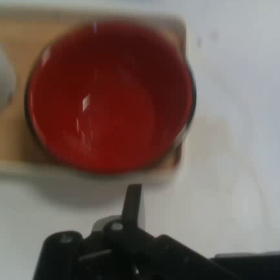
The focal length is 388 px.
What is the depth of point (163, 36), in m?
0.373
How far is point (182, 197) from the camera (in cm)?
37.4
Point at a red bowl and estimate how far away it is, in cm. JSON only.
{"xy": [110, 96], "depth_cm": 39.2}
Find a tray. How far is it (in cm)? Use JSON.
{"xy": [11, 141], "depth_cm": 38.9}
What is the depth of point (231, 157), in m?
0.393
